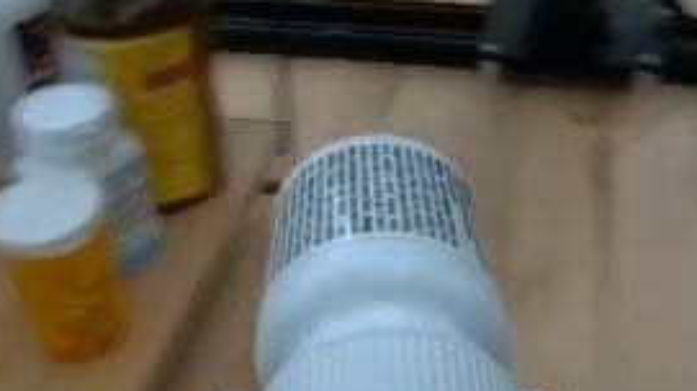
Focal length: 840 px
| lens-to-pixel (37, 176) distance | 34.0 centimeters |
| far object pixel (217, 289) vs pixel (117, 209) | pixel (217, 289) |
| depth of pixel (178, 363) | 39.7 centimeters |
| distance pixel (178, 363) to pixel (117, 209) | 8.5 centimeters |
| farther one between pixel (407, 297) and pixel (525, 255) | pixel (525, 255) |
| camera depth of pixel (325, 330) | 9.8 centimeters |
